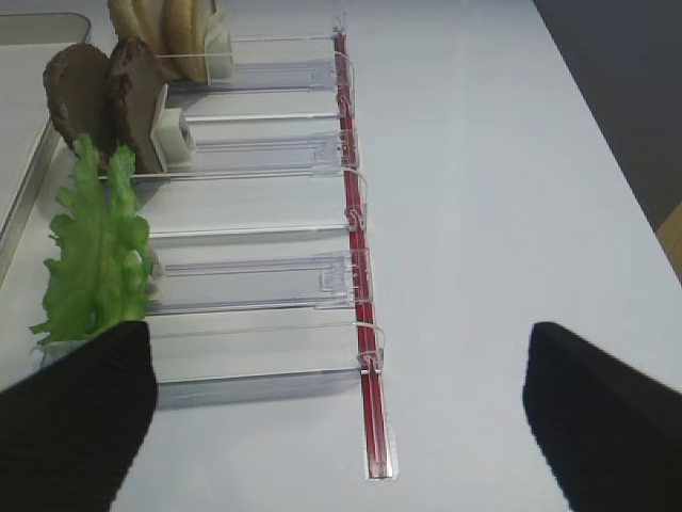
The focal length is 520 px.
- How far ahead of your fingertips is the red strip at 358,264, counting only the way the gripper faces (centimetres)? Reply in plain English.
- Along the tool axis, the red strip at 358,264 sits beyond the tool tip by 20.8 cm.
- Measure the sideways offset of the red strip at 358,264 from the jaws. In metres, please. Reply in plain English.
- With respect to the gripper tips, the lateral displacement of the red strip at 358,264 is 0.011 m to the right.
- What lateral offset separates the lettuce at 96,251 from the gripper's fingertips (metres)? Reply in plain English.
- Measured sideways from the fingers, the position of the lettuce at 96,251 is 0.118 m to the left.
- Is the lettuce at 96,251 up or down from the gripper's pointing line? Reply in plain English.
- In the tool frame, the vertical direction toward the lettuce at 96,251 is down.
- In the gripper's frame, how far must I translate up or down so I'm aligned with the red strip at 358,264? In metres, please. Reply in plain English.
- In the end effector's frame, the vertical correction needed to align with the red strip at 358,264 is 0.073 m down.
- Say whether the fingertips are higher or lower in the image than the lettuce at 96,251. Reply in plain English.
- The fingertips are lower in the image.
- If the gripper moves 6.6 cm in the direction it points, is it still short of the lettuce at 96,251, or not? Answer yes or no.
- yes
